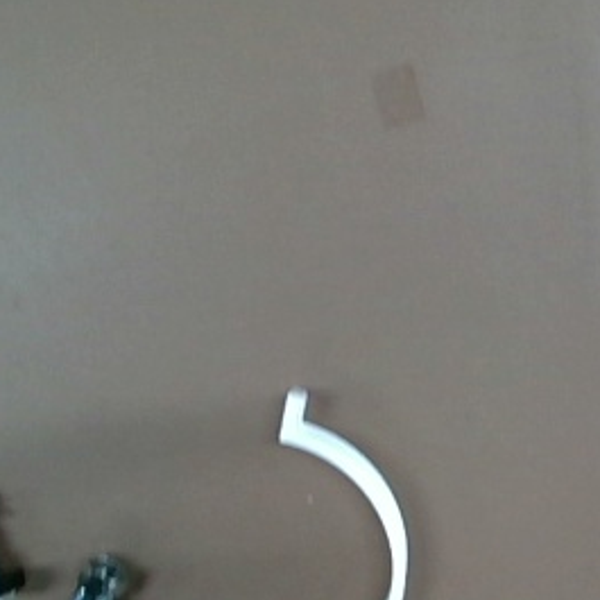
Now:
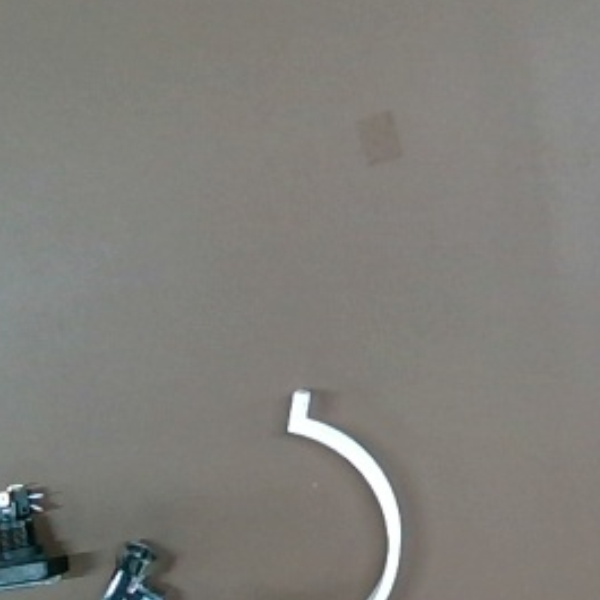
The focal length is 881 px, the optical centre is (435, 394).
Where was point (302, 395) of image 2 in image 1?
[297, 395]
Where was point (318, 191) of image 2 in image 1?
[323, 156]
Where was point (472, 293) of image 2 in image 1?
[501, 283]
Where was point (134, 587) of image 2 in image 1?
out of view
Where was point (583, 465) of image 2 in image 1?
out of view
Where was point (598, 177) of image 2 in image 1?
out of view
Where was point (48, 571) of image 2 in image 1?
out of view
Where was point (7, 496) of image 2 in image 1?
out of view
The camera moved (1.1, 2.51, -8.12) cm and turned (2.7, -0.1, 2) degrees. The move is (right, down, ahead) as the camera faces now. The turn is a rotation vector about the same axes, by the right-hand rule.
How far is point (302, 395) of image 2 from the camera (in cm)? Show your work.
Same point in image 1: (297, 395)
Lens distortion: small
Corrected for the turn = (297, 395) rotated by (-2.7, 0.1, -2) degrees = (299, 441)
Disparity in y = 441 − 395 = 46 px
Pixels from centre = 441 − 394 = 47 px
Depth = (focal length × move down − pixels from centre × move ahead) / disparity = (881 × 2.51 − 47 × (-8.12)) / 46 = (2211.31 − (-381.64)) / 46 = 2592.95 / 46 = 56.4 cm
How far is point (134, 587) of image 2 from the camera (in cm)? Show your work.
Same point in image 1: out of view, so can't triangulate
Depth ≈ 56.0 cm
